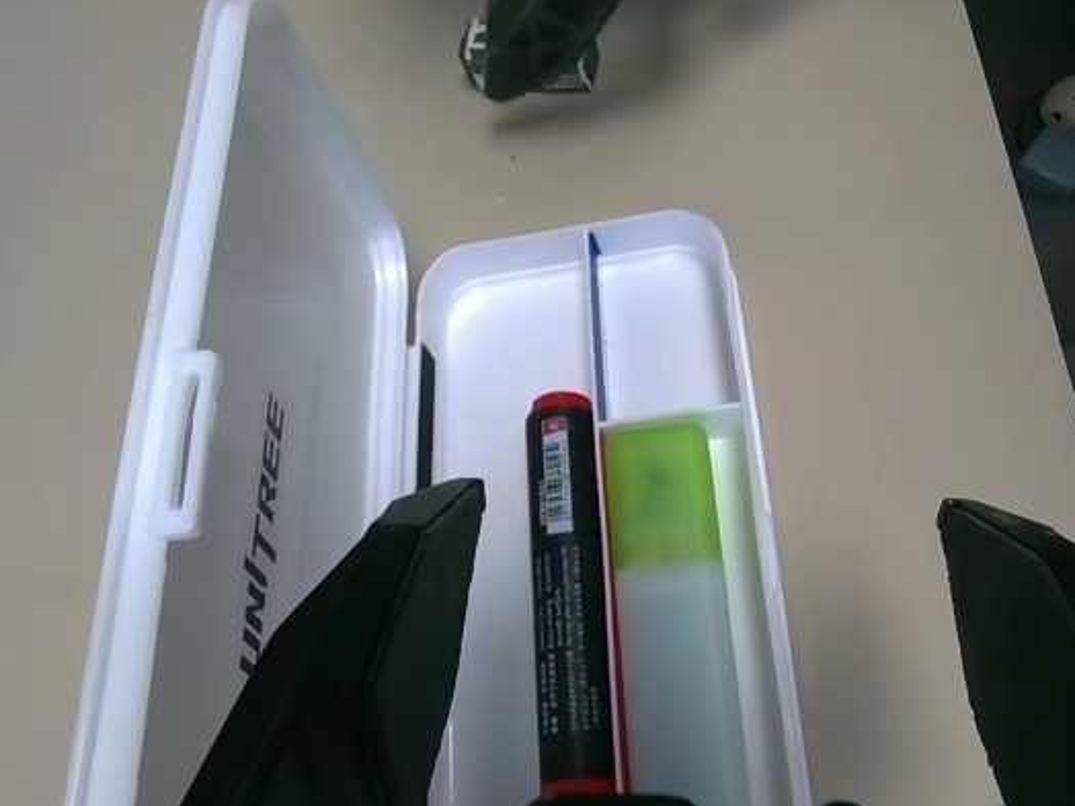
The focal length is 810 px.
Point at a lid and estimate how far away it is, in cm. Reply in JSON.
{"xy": [249, 507], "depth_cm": 14.6}
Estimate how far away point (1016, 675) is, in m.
0.098
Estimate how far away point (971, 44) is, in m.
0.247
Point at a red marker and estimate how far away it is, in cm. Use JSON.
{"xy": [567, 630], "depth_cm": 18.4}
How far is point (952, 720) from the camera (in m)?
0.178
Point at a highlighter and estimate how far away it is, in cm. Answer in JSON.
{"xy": [669, 610], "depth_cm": 18.6}
